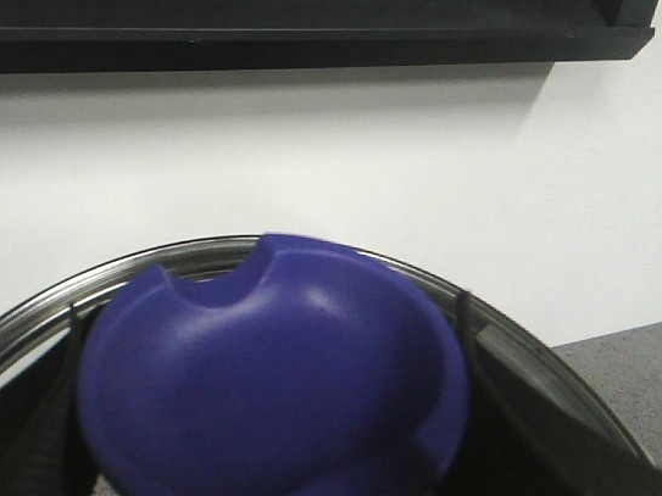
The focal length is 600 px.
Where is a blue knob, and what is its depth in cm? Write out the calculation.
Location: (302, 373)
Edges: (81, 364), (465, 364)
Span in pixels = 465 - 81 = 384 px
Actual span: about 5.3 cm
Depth = focal length * actual span / span in pixels = 600 * 5.3 / 384 = 8.3 cm
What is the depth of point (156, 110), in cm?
38.7
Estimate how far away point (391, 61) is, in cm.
36.2
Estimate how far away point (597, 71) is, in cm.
50.0
